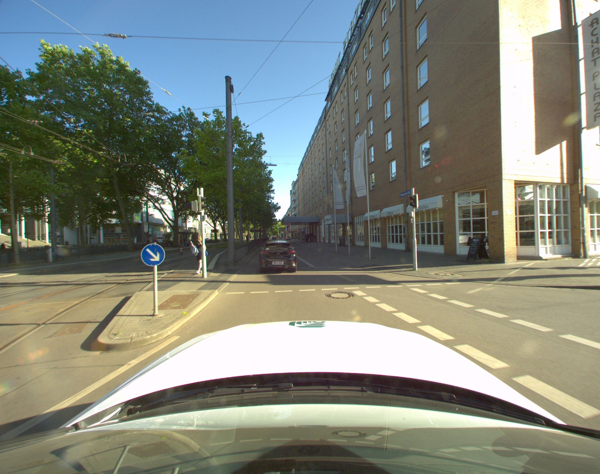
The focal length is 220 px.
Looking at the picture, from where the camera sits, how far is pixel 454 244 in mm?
13278

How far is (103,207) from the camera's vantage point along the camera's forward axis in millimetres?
38640

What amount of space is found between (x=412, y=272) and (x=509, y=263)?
5068 millimetres

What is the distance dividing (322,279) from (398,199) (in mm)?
13364

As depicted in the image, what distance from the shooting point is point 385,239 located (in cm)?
2088

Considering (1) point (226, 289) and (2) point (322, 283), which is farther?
(2) point (322, 283)

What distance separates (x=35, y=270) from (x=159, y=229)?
248 feet

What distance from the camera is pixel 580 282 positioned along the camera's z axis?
262 inches

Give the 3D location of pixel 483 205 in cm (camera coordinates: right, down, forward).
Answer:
(1017, -168, 1272)

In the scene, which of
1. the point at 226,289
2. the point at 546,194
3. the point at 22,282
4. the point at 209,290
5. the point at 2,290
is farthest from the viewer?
the point at 546,194

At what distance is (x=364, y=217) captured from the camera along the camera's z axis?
959 inches

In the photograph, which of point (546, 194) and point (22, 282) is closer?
point (22, 282)

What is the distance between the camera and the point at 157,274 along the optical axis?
980 cm

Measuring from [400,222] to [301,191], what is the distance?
2248 inches

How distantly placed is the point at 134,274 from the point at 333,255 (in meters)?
12.6

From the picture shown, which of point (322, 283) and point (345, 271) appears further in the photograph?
point (345, 271)

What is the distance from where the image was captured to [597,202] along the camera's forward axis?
13.1 m

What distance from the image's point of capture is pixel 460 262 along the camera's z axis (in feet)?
36.0

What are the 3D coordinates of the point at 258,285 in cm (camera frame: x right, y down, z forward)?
(-149, 160, 728)

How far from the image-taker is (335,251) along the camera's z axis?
21395mm

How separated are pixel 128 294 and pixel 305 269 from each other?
21.8 feet

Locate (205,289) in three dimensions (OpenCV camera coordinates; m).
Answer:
(-2.71, 1.46, 6.17)

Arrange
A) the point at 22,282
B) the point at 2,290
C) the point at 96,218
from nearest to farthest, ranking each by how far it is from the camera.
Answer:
the point at 2,290, the point at 22,282, the point at 96,218
